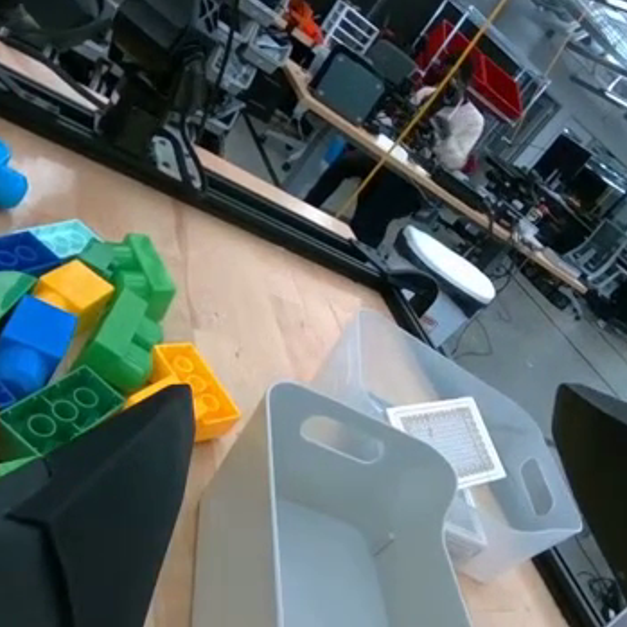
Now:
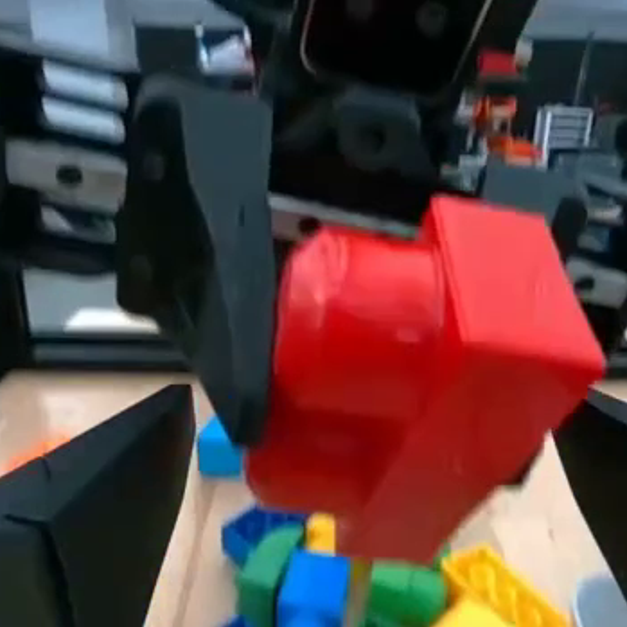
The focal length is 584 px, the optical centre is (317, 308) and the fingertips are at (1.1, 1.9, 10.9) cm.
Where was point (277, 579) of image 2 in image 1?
[4, 313]
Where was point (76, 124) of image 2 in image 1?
out of view
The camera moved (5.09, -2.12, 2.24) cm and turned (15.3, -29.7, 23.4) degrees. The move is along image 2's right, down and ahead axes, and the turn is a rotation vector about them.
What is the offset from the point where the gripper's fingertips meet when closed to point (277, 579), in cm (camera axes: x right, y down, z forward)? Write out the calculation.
In image 1: (4, 313)
Lens distortion: small
Without the rotation = (4, 313) rotated by (-15.3, 29.7, -23.4) degrees = (376, 521)
Parallax in x = 376 - 277 = 99 px
Pixels from centre = 376 - 317 = 59 px
Depth = (focal length * move right - pixels from centre * move ahead) / parallax = (584 * 5.09 - 59 * 2.24) / 99 = (2972.56 - 132.16) / 99 = 2840.4 / 99 = 28.7 cm
Right of the camera = (x - centre x) * depth / focal length = (277 - 317) * 28.7 / 584 = -2.0 cm
Down from the camera = (y - centre y) * depth / focal length = (579 - 308) * 28.7 / 584 = 13.3 cm
From the fingertips = (right, down, depth) - fingertips = (-2.0, 13.3, 28.7) - (1.1, 1.9, 10.9) = (-3.1, 11.4, 17.8) cm
Between the fingers? no
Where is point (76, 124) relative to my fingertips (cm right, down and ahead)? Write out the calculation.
In image 1: out of view, so can't triangulate
Estimated depth: about 14.0 cm
Right of the camera = (x - centre x) * depth / focal length = (76 - 317) * 14.0 / 584 = -5.8 cm
Down from the camera = (y - centre y) * depth / focal length = (124 - 308) * 14.0 / 584 = -4.4 cm
From the fingertips = (right, down, depth) - fingertips = (-5.8, -4.4, 14.0) - (1.1, 1.9, 10.9) = (-6.9, -6.3, 3.1) cm
Between the fingers? no
